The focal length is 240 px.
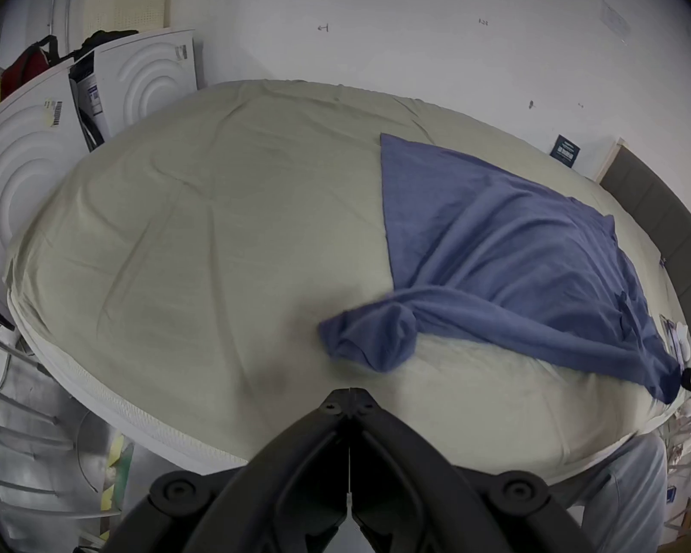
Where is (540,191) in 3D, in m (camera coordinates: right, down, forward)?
(0.411, -0.185, 0.391)

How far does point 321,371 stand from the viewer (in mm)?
156

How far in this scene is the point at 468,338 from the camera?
0.592 ft

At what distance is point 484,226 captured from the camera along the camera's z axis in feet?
0.897

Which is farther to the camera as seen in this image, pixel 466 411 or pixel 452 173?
pixel 452 173

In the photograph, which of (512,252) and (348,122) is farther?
(348,122)

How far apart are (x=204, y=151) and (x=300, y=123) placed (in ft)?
0.619

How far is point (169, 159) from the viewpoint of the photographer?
304mm

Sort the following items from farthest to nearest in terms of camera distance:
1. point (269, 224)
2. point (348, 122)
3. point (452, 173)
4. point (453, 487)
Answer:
point (348, 122), point (452, 173), point (269, 224), point (453, 487)

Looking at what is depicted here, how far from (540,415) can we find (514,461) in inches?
1.99

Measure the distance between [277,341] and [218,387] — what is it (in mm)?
53

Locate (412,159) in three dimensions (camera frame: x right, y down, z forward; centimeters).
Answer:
(10.8, -18.8, 35.6)

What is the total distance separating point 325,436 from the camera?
7.0 cm

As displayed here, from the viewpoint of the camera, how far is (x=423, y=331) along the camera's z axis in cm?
18.1

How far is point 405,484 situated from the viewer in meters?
0.048

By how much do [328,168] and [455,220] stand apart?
178 millimetres

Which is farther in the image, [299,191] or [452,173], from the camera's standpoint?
[452,173]

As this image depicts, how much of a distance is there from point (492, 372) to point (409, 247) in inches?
5.46

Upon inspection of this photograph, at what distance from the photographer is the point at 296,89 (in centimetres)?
64.7

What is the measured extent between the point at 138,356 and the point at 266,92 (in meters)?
0.778

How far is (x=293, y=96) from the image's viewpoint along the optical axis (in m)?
0.557

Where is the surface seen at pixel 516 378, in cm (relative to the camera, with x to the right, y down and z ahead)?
(14.6, 8.6, 16.3)

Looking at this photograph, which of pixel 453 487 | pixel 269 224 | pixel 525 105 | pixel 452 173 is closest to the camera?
pixel 453 487
